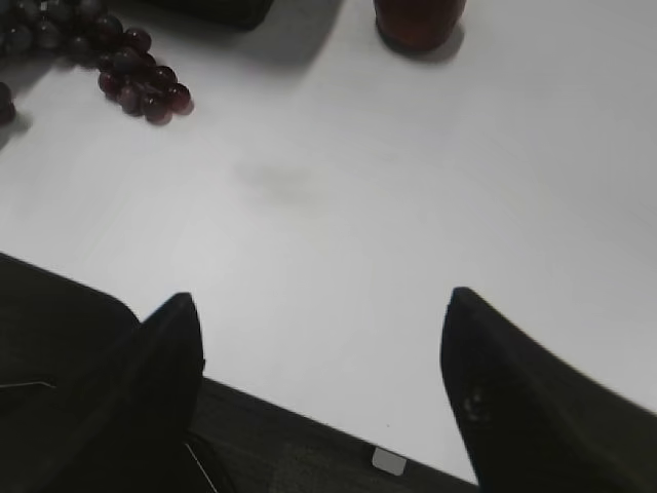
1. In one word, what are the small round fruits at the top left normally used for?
Eating
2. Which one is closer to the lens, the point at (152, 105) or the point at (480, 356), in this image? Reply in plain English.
From the camera's viewpoint, the closer of the point at (152, 105) and the point at (480, 356) is the point at (480, 356).
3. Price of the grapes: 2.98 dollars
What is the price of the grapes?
The grapes cost 2.98 dollars.
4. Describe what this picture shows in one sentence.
Two dark gripper fingers are held apart over a white tabletop, with dark grapes at the top left and part of a dark red object at the top edge.
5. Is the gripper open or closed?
The gripper is open.
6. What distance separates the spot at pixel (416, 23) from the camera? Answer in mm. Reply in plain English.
The depth of the spot at pixel (416, 23) is 335 millimeters.
